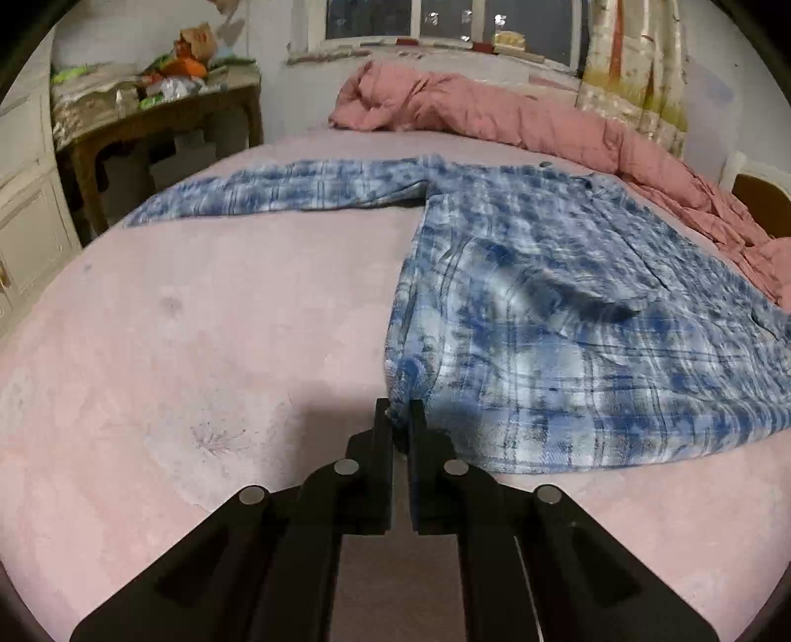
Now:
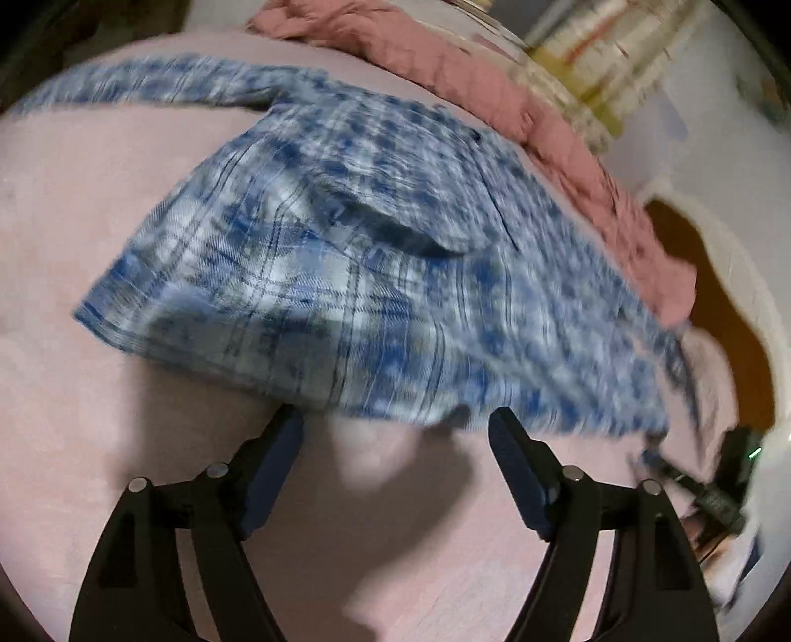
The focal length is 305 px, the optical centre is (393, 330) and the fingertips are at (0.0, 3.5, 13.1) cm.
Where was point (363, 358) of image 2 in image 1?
[614, 427]
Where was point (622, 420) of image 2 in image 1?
[781, 418]
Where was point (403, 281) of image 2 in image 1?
[607, 347]
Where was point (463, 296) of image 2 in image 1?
[650, 347]
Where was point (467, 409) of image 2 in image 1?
[687, 444]
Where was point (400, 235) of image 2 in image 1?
[599, 308]
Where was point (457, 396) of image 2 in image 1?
[679, 436]
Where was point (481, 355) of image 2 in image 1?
[679, 395]
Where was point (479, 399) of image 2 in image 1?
[692, 433]
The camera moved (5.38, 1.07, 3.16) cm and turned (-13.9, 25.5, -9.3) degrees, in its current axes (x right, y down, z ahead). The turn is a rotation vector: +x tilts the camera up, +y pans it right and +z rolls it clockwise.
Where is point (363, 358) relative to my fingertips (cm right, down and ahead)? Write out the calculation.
Same point in image 1: (614, 427)
Lens distortion: too large to triangulate
Estimated depth ≈ 13.0 cm
Right of the camera = (x − centre x) × depth ÷ focal length = (363 − 393) × 13.0 ÷ 305 = -1.3 cm
Down from the camera = (y − centre y) × depth ÷ focal length = (358 − 330) × 13.0 ÷ 305 = 1.2 cm
From the fingertips = (right, down, depth) − fingertips = (-1.3, 1.2, 13.0) − (0.0, 3.5, 13.1) = (-1.3, -2.3, -0.1) cm
Between the fingers? no
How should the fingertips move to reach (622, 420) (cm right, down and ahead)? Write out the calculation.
Same point in image 1: (781, 418)
Lens distortion: too large to triangulate
Estimated depth ≈ 22.5 cm
Right of the camera ≈ 22.4 cm
Down from the camera ≈ 8.8 cm
From the fingertips = (right, down, depth) − fingertips = (22.4, 8.8, 22.5) − (0.0, 3.5, 13.1) = (22.4, 5.3, 9.4) cm
Between the fingers? no
